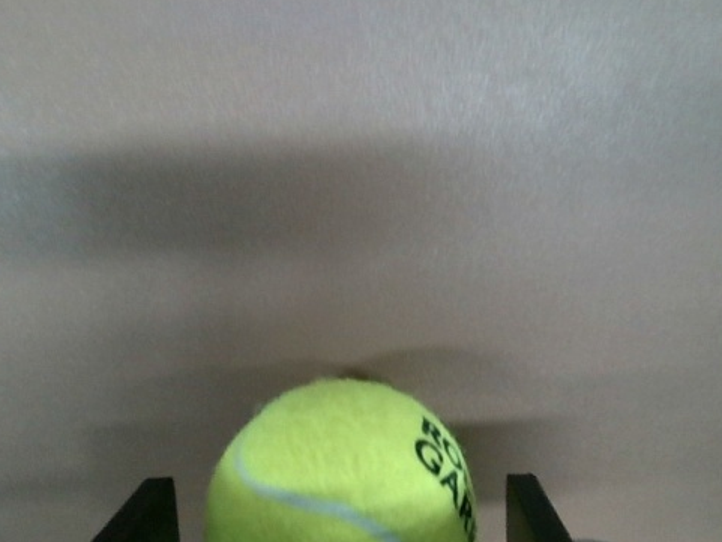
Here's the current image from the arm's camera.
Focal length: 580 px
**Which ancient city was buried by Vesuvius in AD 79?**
Pompeii was buried by the eruption of Vesuvius in AD 79.

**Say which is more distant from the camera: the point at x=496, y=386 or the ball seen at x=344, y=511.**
point at x=496, y=386

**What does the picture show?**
A yellow-green tennis ball sits on a plain greyish surface between two dark gripper tips.

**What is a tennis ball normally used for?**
It is hit back and forth with rackets in a game of tennis.

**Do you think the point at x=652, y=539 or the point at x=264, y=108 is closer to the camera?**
point at x=264, y=108

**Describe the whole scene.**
A fuzzy yellow-green ball with a pale curved seam and black lettering is partly visible at the bottom of the view. Dark gripper tips appear on either side of it. The rest is a plain, greyish surface with soft shadows.

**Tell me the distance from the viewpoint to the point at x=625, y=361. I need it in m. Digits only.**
0.162

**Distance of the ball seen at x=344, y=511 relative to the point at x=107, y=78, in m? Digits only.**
0.119

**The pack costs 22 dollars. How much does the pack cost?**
The pack costs 22 dollars.

